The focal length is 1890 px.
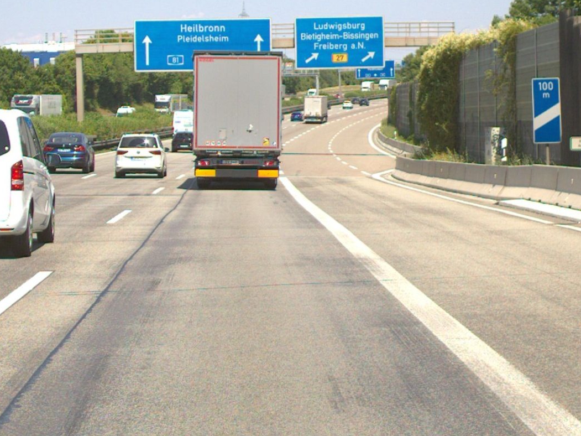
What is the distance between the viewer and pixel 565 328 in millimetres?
15020

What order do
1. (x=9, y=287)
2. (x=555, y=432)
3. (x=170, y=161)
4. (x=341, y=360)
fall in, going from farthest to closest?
(x=170, y=161) → (x=9, y=287) → (x=341, y=360) → (x=555, y=432)

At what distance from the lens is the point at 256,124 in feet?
175

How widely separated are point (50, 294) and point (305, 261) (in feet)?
17.1

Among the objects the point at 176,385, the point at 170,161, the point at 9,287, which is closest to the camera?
the point at 176,385

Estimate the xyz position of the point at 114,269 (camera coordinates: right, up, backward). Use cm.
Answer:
(-201, -58, -2157)

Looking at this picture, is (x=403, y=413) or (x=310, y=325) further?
(x=310, y=325)

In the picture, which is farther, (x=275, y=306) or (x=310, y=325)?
(x=275, y=306)

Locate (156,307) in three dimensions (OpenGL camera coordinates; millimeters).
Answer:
(-1195, -791, -16875)

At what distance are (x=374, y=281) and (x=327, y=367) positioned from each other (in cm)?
737

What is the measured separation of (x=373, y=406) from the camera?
1075 cm

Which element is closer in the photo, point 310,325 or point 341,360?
point 341,360

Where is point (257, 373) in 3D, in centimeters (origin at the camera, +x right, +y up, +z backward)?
(-21, -99, -1222)

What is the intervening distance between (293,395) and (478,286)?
7.97 m

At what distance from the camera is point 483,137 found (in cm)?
6808

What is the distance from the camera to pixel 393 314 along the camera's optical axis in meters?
16.4

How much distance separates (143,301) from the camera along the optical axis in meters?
17.6

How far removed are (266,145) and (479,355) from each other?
4022 cm

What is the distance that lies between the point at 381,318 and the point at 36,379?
15.8 ft

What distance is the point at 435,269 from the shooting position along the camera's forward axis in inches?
855

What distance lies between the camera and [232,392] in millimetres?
11375

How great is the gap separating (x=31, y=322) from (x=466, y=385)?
4.94 metres

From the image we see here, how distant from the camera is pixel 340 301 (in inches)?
693
